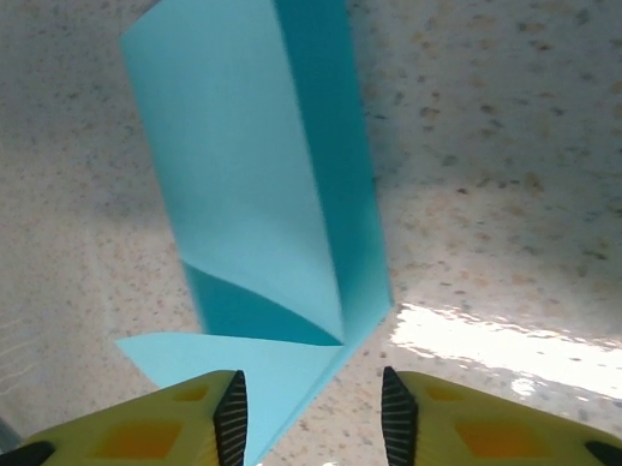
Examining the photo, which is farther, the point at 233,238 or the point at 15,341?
the point at 15,341

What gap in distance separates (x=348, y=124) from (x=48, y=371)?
35.8 centimetres

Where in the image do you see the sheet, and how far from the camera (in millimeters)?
(258, 190), 160 millimeters

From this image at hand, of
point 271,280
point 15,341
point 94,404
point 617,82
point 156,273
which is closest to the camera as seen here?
point 617,82

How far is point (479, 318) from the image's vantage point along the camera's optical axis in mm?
123

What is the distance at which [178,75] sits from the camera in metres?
0.170

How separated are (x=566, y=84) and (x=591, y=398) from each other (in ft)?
0.236

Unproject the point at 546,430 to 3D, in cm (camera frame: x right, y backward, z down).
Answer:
(3.3, -6.6, 2.8)

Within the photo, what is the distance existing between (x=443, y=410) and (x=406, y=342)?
68 millimetres

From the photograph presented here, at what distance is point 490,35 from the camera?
0.101 meters

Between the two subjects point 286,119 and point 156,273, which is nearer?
point 286,119

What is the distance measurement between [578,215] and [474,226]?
23 millimetres

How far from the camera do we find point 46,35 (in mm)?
226

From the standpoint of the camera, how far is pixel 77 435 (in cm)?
6.6

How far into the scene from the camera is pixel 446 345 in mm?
131

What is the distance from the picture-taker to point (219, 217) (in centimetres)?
17.8

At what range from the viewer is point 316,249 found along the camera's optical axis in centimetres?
15.0

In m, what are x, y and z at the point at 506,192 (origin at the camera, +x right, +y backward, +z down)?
(0.045, -0.109, -0.009)
